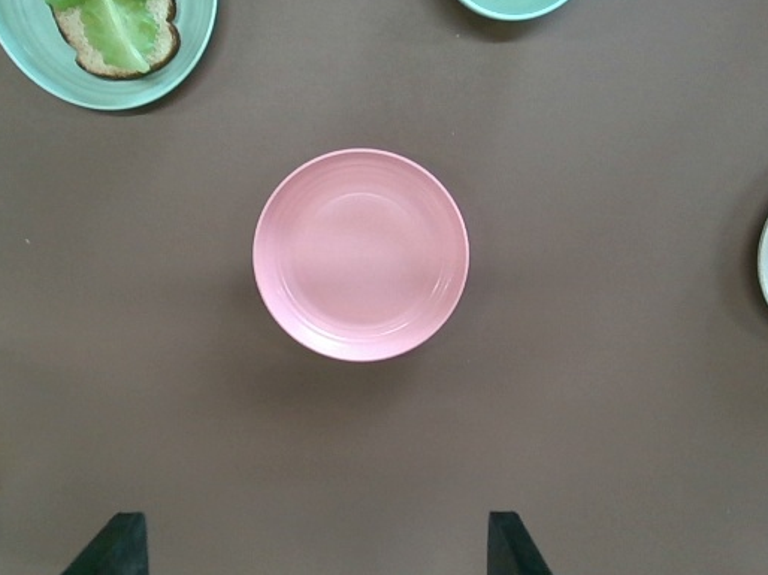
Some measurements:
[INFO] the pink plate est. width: 7.7 in.
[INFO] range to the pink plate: 21.9 in.
